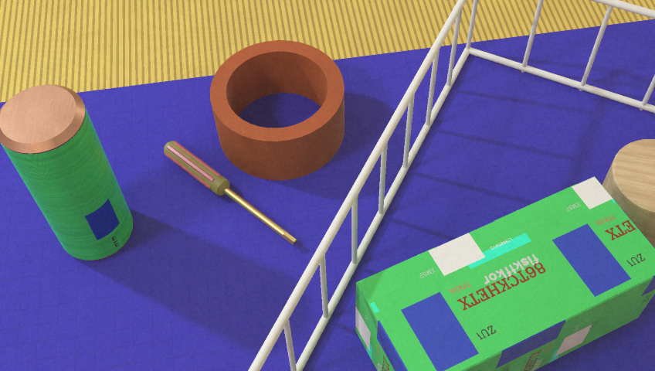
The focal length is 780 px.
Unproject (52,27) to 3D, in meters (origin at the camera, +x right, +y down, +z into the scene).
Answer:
(-0.577, -0.332, 1.647)

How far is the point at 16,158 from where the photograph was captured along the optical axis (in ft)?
1.509

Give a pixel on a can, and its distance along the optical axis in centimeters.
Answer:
(66, 170), 47.1 centimeters

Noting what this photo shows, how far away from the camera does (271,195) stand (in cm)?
58.8

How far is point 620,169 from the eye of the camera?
1.751 feet

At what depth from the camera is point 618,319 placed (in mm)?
502

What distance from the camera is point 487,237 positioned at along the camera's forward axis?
481mm

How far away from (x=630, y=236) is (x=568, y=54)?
9.14 inches

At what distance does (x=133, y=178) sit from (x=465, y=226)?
0.830 feet

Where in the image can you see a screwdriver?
[217, 183]

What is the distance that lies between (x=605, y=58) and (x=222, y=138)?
328 mm

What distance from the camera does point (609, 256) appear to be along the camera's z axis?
0.471m

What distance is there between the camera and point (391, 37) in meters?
1.606

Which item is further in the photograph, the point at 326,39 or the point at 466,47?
the point at 326,39

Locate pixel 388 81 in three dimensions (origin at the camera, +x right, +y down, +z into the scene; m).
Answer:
(0.051, -0.086, 0.649)

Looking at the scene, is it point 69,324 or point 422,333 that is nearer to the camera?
point 422,333

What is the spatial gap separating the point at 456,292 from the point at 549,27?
127.2 centimetres

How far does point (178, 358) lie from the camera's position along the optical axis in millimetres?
516

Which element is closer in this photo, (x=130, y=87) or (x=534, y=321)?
(x=534, y=321)
